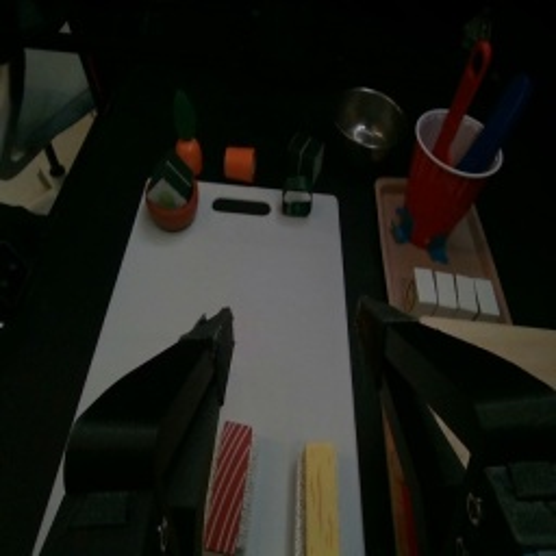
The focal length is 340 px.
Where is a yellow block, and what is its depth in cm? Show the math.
Location: (322, 468)
Endpoints: (305, 499), (337, 499)
Span in pixels = 337 - 305 = 32 px
Real span ~ 2.7 cm
Depth = focal length * real span / span in pixels = 340 * 2.7 / 32 = 28.7 cm
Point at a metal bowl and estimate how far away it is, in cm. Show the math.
Location: (372, 122)
Endpoints: (339, 105), (398, 138)
Span in pixels = sqrt((398 - 339)**2 + (138 - 105)**2) = 68 px
Real span ~ 10.4 cm
Depth = focal length * real span / span in pixels = 340 * 10.4 / 68 = 52.0 cm
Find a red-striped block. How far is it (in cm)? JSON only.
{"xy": [222, 528], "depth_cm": 26.0}
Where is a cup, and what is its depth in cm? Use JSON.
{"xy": [439, 196], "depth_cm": 40.4}
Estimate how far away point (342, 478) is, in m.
0.317
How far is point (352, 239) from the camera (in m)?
0.470
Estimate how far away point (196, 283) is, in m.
0.410
